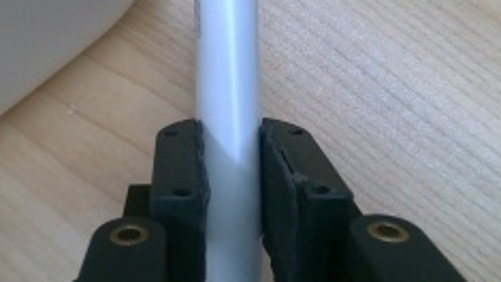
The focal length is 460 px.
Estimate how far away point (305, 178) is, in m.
0.078
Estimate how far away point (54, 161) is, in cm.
13.0
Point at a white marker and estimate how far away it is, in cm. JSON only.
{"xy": [229, 112], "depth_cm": 9.7}
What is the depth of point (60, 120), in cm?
13.2
